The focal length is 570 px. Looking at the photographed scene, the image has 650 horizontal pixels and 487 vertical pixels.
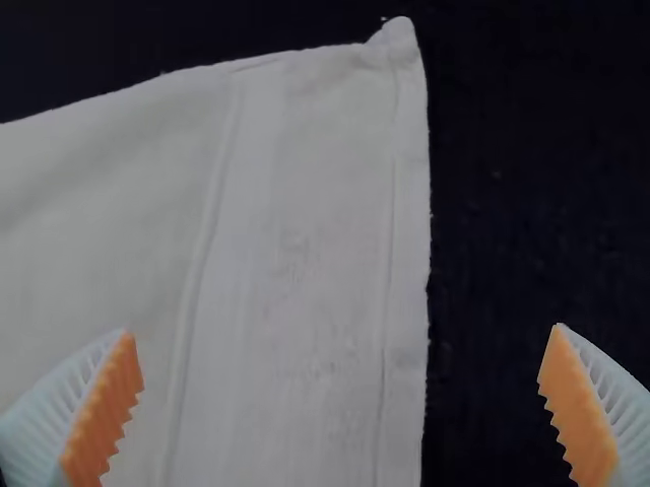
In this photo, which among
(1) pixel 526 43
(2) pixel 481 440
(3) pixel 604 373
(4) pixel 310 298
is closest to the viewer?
(3) pixel 604 373

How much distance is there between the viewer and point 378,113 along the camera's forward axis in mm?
224

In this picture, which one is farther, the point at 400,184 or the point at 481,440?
the point at 400,184

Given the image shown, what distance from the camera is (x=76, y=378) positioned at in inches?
4.05

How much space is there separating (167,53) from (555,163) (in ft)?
0.658

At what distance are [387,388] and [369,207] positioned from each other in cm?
6.7

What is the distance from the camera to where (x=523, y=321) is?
17.9cm

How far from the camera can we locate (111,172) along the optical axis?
0.237 metres

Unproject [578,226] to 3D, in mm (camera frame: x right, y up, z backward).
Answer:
(91, 10, -189)

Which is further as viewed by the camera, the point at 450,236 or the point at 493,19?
the point at 493,19

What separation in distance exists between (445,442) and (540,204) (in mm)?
94

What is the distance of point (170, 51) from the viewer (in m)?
0.269

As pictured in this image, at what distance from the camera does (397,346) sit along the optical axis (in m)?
0.182

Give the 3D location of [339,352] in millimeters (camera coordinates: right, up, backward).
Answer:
(2, -33, -185)

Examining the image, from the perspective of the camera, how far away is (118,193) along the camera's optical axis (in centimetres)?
23.1

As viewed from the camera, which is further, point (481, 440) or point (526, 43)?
point (526, 43)

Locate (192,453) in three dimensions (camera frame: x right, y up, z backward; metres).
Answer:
(-0.048, -0.069, -0.177)

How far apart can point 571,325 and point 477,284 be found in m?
0.037

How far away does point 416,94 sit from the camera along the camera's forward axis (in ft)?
0.738

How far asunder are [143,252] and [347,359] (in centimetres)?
9.4

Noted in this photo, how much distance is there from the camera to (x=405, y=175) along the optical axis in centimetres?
20.9

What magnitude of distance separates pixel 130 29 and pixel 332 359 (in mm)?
231

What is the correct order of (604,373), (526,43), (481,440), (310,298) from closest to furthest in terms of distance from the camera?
(604,373), (481,440), (310,298), (526,43)
